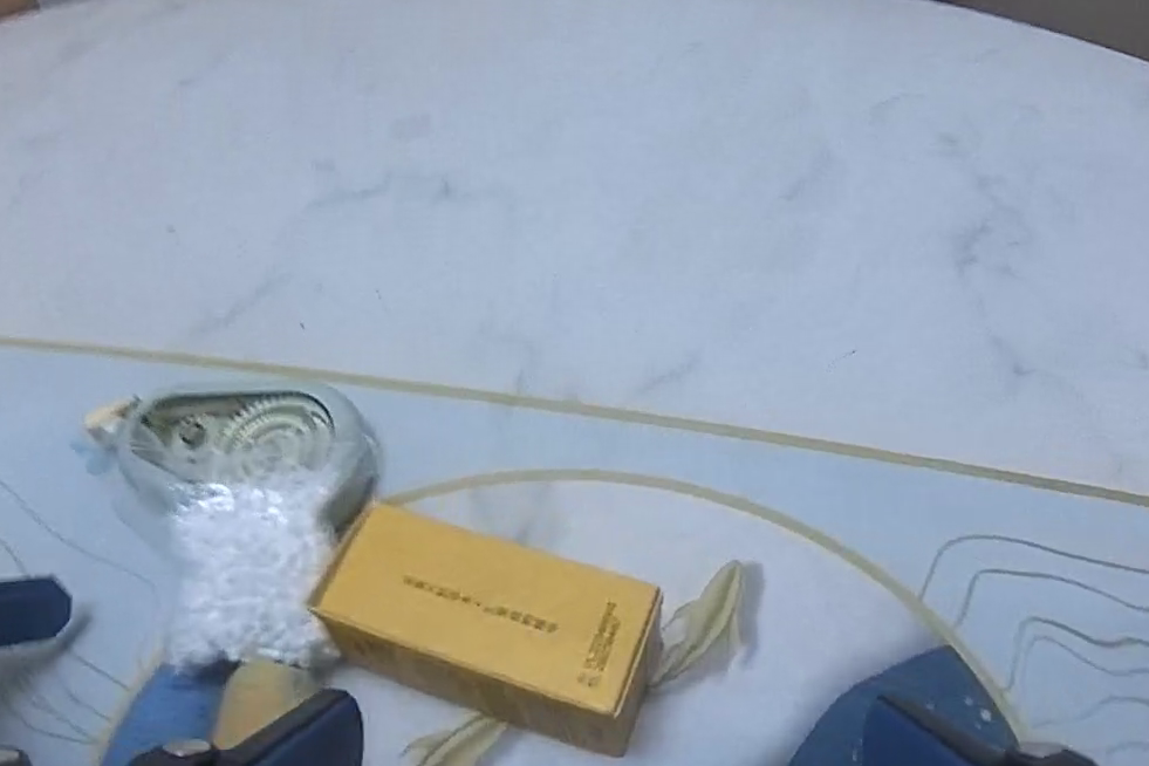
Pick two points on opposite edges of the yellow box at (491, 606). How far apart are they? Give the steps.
True span ~ 3.9 cm
Edges: (459, 704), (513, 541)
Span in the image = sqrt((513 - 459)**2 + (704 - 541)**2) = 172 px
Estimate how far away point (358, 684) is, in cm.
20.6
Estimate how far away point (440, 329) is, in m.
0.268
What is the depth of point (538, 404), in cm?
25.1
